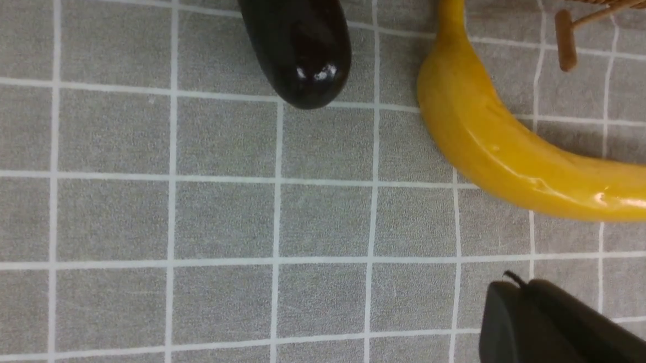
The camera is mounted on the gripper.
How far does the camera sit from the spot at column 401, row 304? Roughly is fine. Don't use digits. Two hundred sixty-two millimetres.
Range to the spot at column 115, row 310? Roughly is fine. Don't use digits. Two hundred twenty-three millimetres.
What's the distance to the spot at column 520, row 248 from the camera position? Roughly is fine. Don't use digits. Two hundred eighty-four millimetres.
